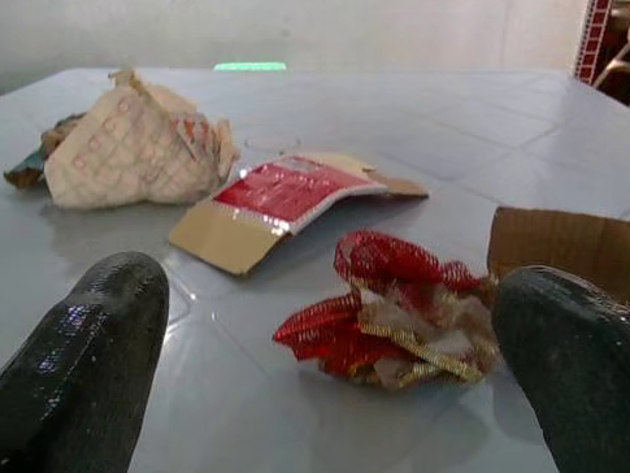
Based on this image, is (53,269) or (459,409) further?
(53,269)

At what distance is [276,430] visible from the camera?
180 mm

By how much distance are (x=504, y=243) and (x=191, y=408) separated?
6.00 inches

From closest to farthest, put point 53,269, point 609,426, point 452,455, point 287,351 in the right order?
point 609,426 → point 452,455 → point 287,351 → point 53,269

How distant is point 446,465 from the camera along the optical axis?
0.555 ft

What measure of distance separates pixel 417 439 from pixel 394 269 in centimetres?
6.1

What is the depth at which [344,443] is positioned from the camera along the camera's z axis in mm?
176

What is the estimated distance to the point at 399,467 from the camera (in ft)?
0.554

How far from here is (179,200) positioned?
33.8 cm

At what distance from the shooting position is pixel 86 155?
312 millimetres

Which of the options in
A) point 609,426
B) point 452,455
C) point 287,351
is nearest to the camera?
point 609,426

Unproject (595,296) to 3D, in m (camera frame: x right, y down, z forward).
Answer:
(0.043, 0.009, 0.081)

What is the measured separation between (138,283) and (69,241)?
0.248 m

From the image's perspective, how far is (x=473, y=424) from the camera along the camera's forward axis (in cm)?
18.5

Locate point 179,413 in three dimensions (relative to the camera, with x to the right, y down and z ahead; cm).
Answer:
(-4.8, 6.3, 18.6)

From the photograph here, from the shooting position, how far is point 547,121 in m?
0.555

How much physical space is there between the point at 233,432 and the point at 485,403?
0.301ft

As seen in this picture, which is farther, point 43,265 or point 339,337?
point 43,265

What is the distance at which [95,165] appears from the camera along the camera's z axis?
315 millimetres

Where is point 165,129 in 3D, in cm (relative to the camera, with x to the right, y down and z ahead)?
(-9.5, -6.8, 33.3)

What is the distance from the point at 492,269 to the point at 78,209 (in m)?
0.249

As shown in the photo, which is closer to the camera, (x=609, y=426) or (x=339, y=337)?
(x=609, y=426)

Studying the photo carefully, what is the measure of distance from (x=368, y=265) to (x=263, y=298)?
0.072 meters
